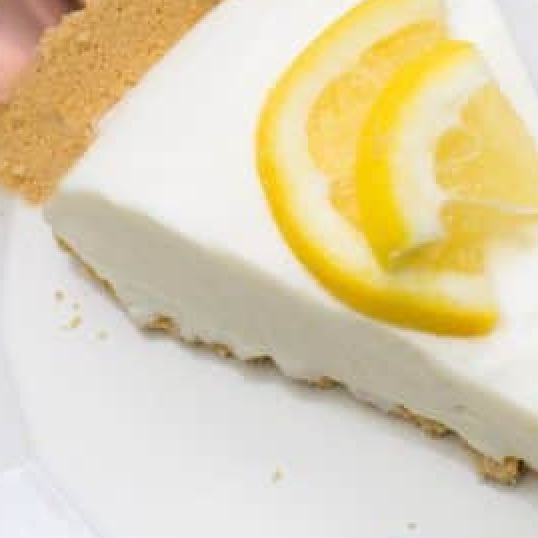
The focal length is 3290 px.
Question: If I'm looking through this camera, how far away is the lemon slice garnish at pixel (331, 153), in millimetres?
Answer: That's 472 millimetres.

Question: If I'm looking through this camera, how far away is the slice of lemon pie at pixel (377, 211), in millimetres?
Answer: That's 464 millimetres.

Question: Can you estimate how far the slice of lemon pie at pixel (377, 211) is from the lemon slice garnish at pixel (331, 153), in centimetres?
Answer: I get 1.3 centimetres.

